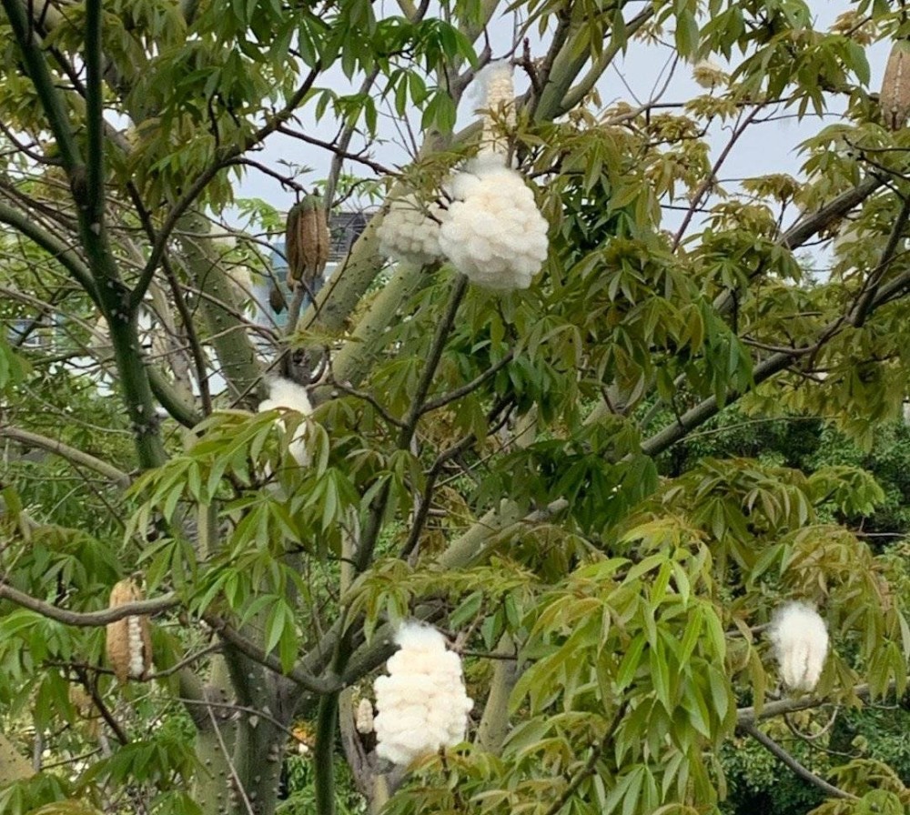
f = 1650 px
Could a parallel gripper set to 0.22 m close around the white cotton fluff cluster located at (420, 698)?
Yes.
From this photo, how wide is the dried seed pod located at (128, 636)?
0.07 m.
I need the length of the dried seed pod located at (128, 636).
0.15 m.
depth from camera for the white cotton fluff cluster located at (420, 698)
2.38 m.
